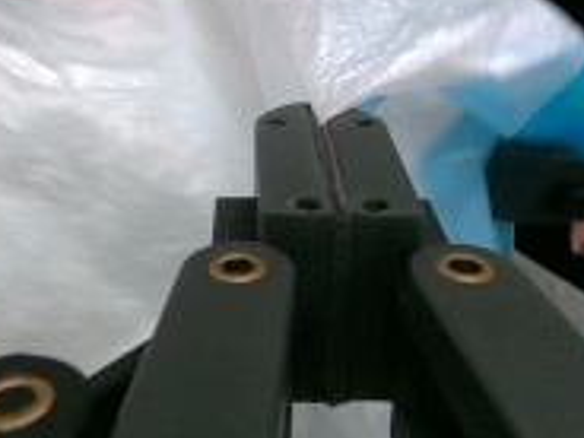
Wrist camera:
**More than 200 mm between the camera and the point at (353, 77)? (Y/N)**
N.

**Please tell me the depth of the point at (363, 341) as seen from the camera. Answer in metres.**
Approx. 0.090 m.

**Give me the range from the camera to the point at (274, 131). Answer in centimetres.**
Approx. 10.9 cm.

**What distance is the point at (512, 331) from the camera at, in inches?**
Approx. 2.6 in.

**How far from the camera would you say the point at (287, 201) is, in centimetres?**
Approx. 8.8 cm.

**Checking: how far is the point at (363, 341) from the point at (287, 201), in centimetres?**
Approx. 2.1 cm.

